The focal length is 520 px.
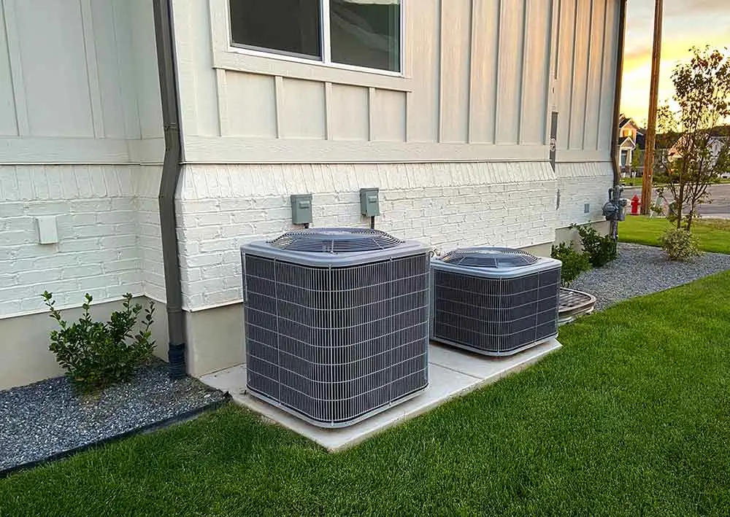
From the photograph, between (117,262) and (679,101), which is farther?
(679,101)

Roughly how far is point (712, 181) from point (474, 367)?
24.4ft

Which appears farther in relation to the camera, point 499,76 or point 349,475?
point 499,76

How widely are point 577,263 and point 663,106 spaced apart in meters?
4.39

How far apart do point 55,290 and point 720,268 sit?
8508mm

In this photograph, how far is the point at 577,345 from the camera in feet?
14.5

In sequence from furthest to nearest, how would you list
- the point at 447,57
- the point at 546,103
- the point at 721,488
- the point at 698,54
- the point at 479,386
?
the point at 698,54 > the point at 546,103 > the point at 447,57 > the point at 479,386 > the point at 721,488

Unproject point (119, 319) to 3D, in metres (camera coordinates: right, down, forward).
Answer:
(-1.72, 0.42, 3.61)

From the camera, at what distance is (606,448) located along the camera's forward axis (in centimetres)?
281

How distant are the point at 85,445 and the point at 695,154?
970cm

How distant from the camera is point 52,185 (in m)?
3.54

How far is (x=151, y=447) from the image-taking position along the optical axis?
2.79 metres

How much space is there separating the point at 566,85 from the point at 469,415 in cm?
667

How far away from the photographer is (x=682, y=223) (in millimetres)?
10664

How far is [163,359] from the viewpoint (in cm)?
398

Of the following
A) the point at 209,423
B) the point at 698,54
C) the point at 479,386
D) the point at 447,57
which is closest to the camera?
the point at 209,423

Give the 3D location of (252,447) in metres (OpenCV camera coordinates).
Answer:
(-0.61, 1.02, 2.79)

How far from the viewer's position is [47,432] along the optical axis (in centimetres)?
295

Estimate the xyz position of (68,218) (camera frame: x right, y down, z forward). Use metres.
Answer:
(-2.07, -0.28, 3.62)

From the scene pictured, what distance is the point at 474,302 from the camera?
4.08 meters

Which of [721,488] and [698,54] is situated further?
[698,54]

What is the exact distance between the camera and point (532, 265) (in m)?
4.18

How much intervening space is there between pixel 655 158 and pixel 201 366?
998cm
